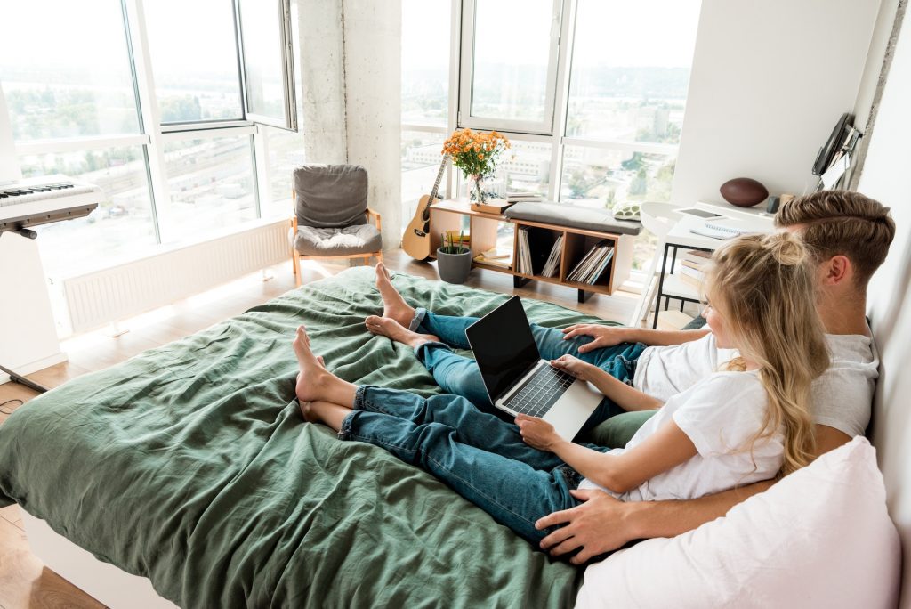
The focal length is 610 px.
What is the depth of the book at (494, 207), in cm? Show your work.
Edges: (470, 203), (514, 203)
Real size ≈ 31.2 cm
Apparent size = 514 − 470 = 44 px
Distance from the camera = focal length × real size / apparent size = 610 × 31.2 / 44 = 432.5 cm
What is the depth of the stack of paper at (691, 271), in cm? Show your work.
Edges: (702, 250), (692, 285)
Real size ≈ 17.2 cm
Apparent size = √((702 − 692)² + (285 − 250)²) = 36 px
Distance from the camera = focal length × real size / apparent size = 610 × 17.2 / 36 = 291.4 cm
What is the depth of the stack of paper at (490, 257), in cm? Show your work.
Edges: (474, 256), (511, 264)
Real size ≈ 28.1 cm
Apparent size = √((511 − 474)² + (264 − 256)²) = 38 px
Distance from the camera = focal length × real size / apparent size = 610 × 28.1 / 38 = 451.1 cm
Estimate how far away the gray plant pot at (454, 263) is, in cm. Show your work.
Edges: (454, 248), (454, 284)
Real size ≈ 25.2 cm
Apparent size = 284 − 248 = 36 px
Distance from the camera = focal length × real size / apparent size = 610 × 25.2 / 36 = 427.0 cm
